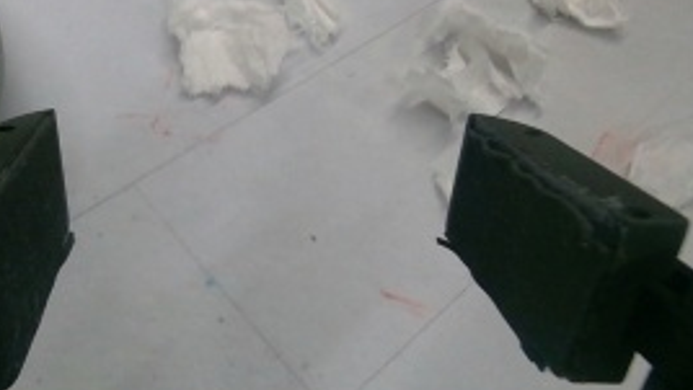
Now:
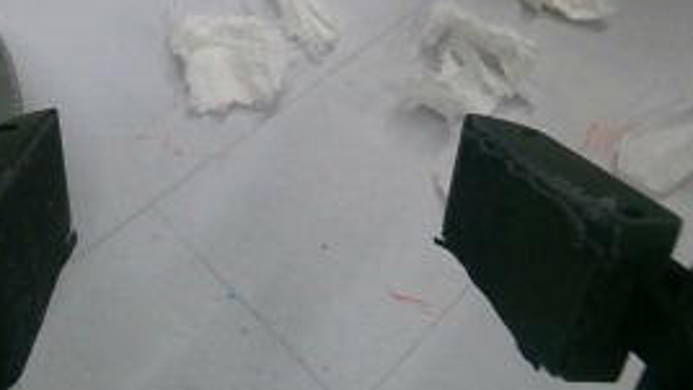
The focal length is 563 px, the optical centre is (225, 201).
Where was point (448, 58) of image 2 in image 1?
[455, 55]
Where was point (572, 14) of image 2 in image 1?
[587, 21]
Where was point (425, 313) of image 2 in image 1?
[416, 314]
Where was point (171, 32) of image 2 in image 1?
[169, 11]
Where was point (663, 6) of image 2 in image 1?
[682, 19]
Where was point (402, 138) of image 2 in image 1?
[402, 133]
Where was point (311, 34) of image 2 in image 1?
[314, 23]
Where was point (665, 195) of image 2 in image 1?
[680, 207]
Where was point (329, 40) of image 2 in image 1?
[333, 30]
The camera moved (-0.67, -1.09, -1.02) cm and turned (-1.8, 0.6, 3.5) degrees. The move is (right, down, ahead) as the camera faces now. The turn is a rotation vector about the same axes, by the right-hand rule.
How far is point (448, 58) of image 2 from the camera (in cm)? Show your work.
Match in image 1: (455, 55)
Lens distortion: small
With the camera's turn undone = (455, 55) rotated by (1.8, -0.6, -3.5) degrees = (440, 23)
Disparity in y = 23 - 58 = -35 px
Pixels from centre = 23 - 201 = -178 px
Depth = (focal length · move down - pixels from centre · move ahead) / disparity = (563 · (-1.09) - (-178) · (-1.02)) / (-35) = (-613.67 - 181.56) / (-35) = -795.23 / (-35) = 22.7 cm
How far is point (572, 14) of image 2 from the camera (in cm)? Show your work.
Match in image 1: (587, 21)
Lens distortion: small
With the camera's turn undone = (587, 21) rotated by (1.8, -0.6, -3.5) degrees = (570, -19)
Disparity in y = -19 - 14 = -33 px
Pixels from centre = -19 - 201 = -220 px
Depth = (focal length · move down - pixels from centre · move ahead) / disparity = (563 · (-1.09) - (-220) · (-1.02)) / (-33) = (-613.67 - 224.4) / (-33) = -838.07 / (-33) = 25.4 cm
